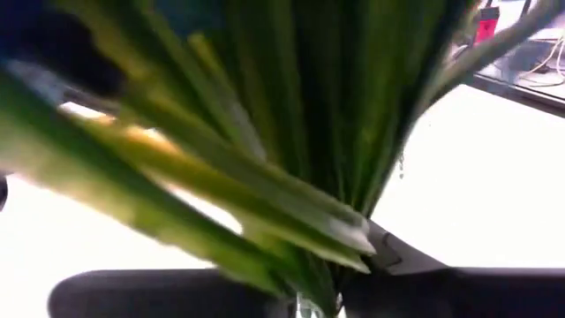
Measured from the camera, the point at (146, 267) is 11.2 in away.
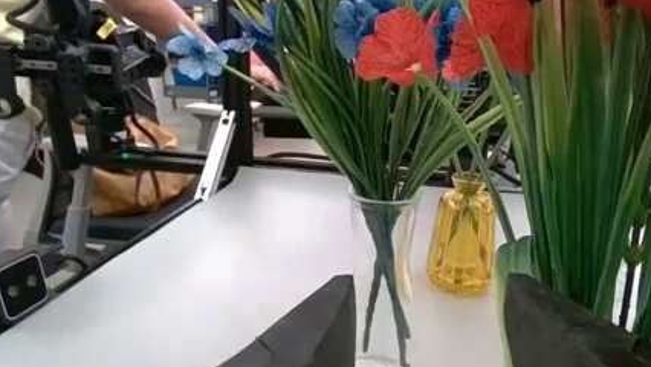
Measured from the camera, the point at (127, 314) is 17.0 in away.
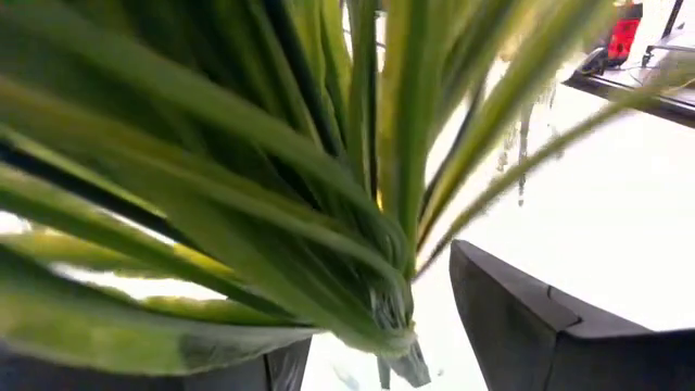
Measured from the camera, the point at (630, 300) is 9.7 in away.
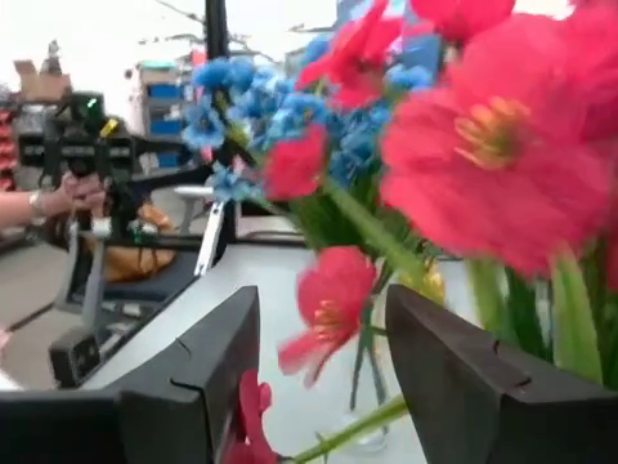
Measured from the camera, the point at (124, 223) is 35.4 in away.
